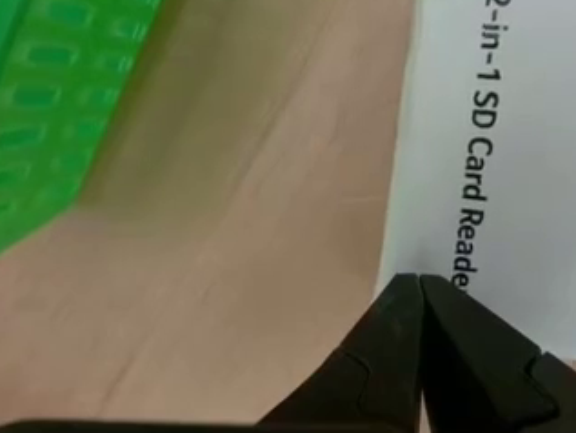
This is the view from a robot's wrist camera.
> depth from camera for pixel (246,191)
~12.4 centimeters
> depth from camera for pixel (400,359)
~7.0 centimeters
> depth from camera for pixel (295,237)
~12.2 centimeters
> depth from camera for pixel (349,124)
~11.7 centimeters
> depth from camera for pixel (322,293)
~12.3 centimeters
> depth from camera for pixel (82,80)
~10.3 centimeters
